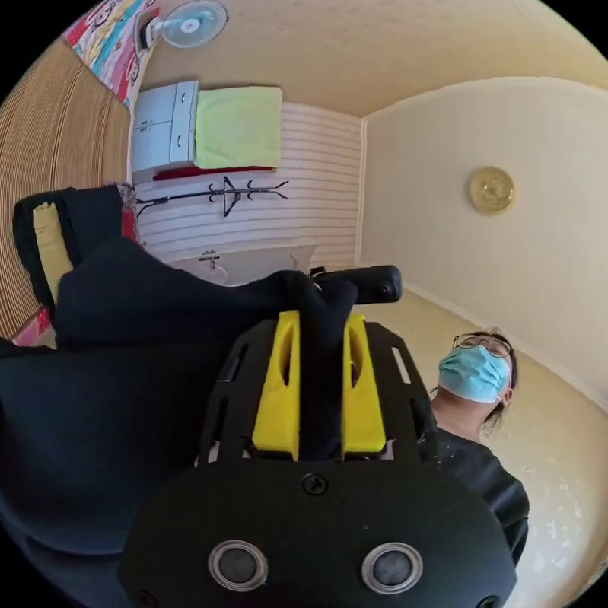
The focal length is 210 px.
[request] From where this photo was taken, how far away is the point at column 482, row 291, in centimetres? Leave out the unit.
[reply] 173.9
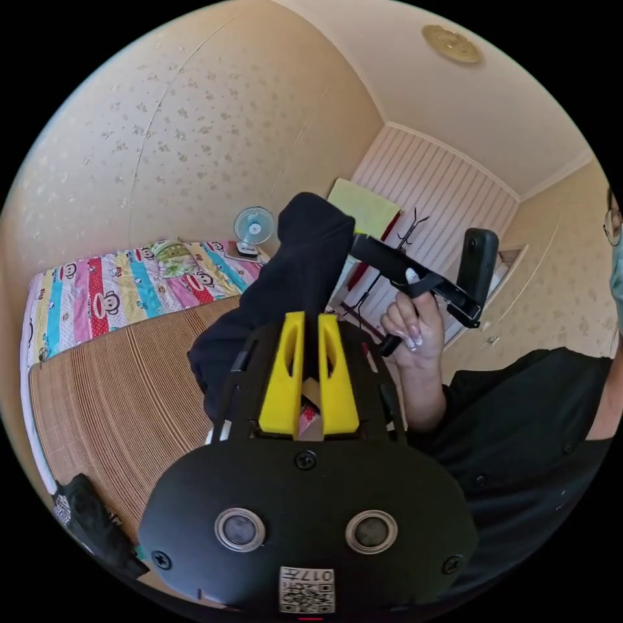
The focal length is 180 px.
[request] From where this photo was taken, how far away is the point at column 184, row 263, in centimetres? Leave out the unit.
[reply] 113.1
